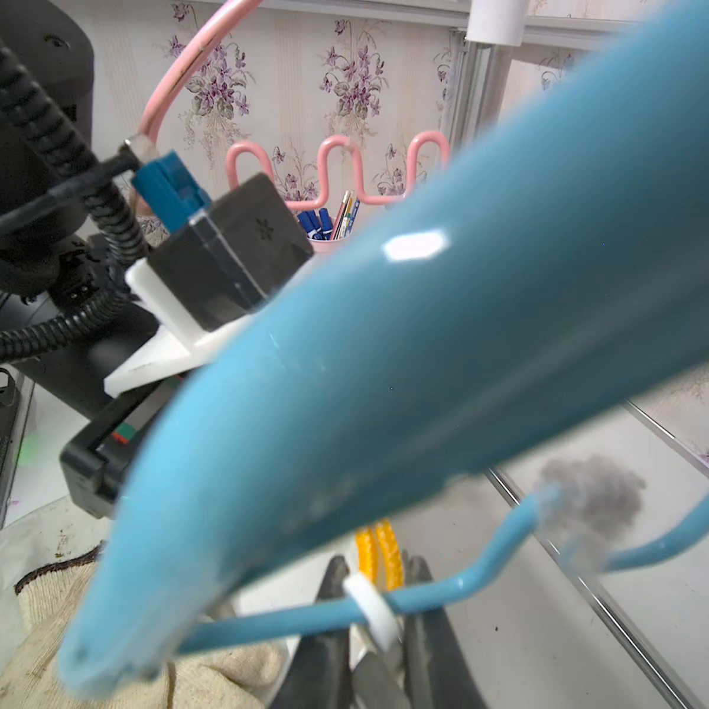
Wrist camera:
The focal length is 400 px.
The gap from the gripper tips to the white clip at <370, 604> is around 0.018 m.
